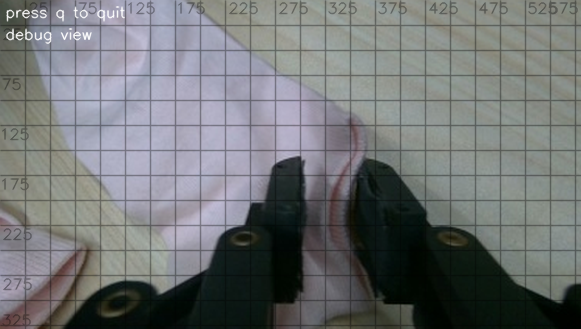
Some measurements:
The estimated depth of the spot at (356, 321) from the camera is 95 mm.
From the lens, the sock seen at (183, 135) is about 113 mm away.
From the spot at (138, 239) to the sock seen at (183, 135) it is 47 mm.
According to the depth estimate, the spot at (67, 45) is 155 mm from the camera.
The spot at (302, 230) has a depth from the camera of 80 mm.
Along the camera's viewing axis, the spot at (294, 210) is 74 mm out.
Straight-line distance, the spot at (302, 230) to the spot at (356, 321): 36 mm.
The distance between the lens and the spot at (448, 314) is 54 mm.
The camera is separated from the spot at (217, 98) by 117 mm.
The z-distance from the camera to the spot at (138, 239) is 129 mm.
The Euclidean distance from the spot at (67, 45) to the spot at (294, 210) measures 146 mm.
